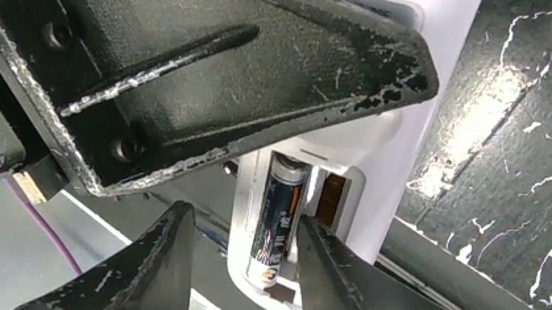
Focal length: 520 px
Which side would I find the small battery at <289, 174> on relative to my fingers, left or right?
Right.

